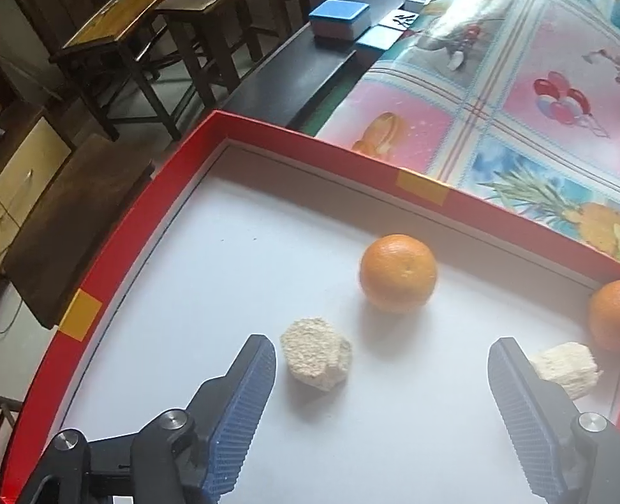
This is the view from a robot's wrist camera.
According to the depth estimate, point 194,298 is 19.4 centimetres from the camera.
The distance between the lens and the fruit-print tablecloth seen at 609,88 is 20.6 centimetres.
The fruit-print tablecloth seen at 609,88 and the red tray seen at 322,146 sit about 21.8 centimetres from each other.
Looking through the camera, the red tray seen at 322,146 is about 19.3 centimetres away.
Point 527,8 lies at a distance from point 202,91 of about 132.5 centimetres.
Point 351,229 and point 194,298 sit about 8.7 centimetres from each other.
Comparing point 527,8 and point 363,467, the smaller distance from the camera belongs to point 363,467.
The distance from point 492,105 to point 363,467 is 21.5 centimetres.
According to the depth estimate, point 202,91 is 134.4 centimetres from the camera.
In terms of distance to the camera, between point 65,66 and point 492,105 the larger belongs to point 65,66.
